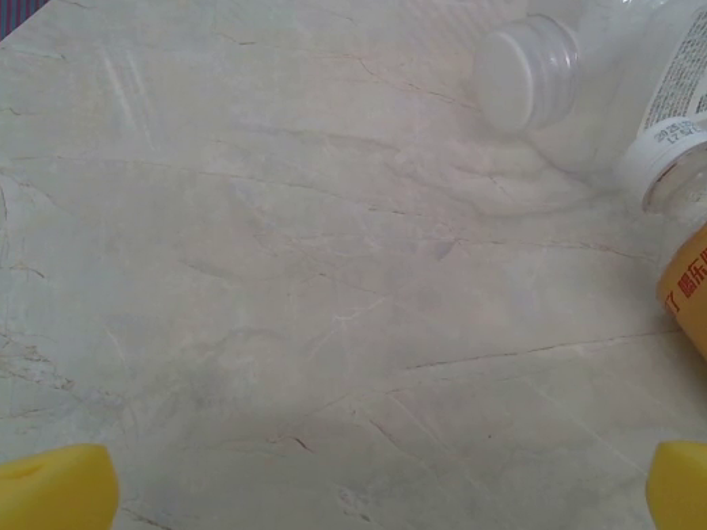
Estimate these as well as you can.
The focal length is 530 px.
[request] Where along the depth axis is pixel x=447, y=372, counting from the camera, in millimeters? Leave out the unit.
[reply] 168
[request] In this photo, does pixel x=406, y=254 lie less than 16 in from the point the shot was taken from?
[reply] Yes.
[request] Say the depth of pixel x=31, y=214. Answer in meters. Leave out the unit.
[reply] 0.21
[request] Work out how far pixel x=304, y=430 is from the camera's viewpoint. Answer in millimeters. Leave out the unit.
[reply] 157
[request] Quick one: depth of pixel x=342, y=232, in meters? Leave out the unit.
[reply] 0.21
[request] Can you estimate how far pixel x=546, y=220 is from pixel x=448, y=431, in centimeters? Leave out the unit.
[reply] 10
